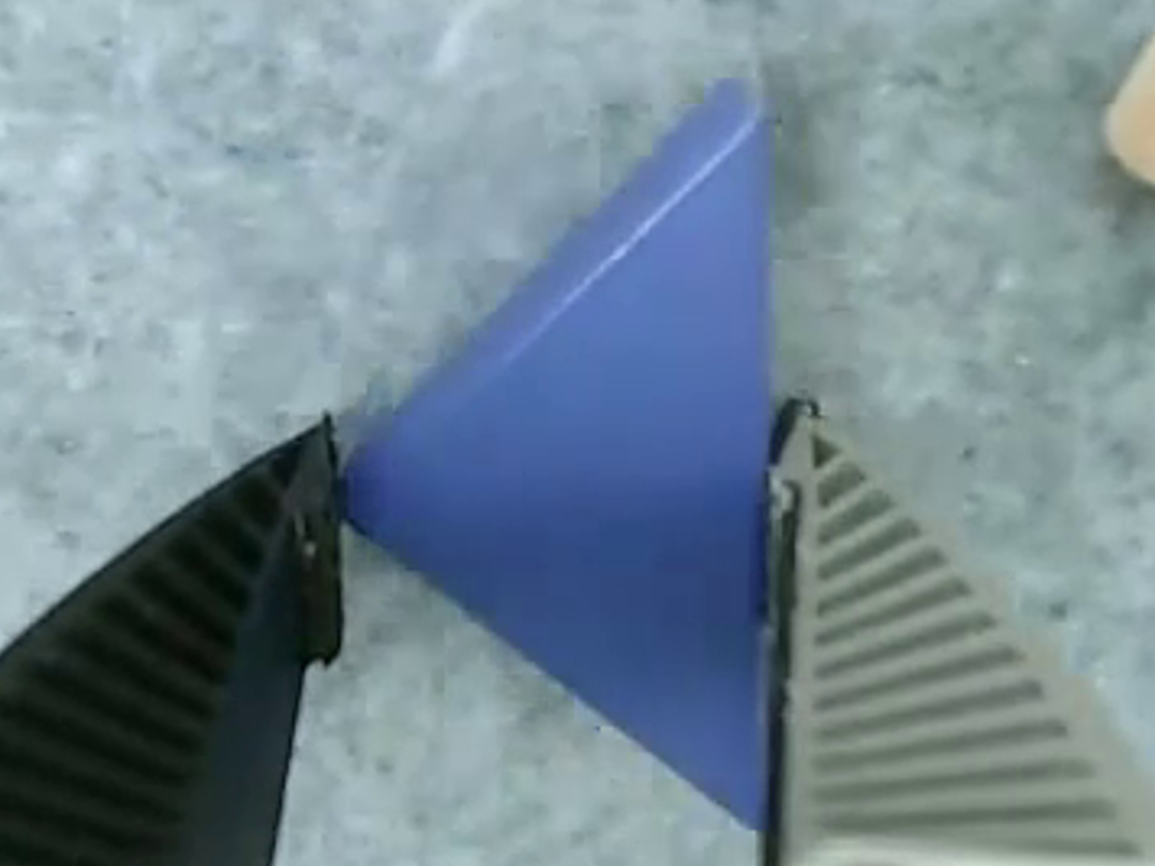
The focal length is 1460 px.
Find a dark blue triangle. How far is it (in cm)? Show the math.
Pixel: (621, 455)
Endpoints: (359, 446), (770, 456)
Size in pixels = sqrt((770 - 359)^2 + (456 - 446)^2) = 411 px
Real size: about 3.3 cm
Distance from the camera = focal length * real size / size in pixels = 1460 * 3.3 / 411 = 11.7 cm
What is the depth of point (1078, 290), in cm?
12.3
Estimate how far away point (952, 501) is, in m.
0.13
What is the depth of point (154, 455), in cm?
12.3
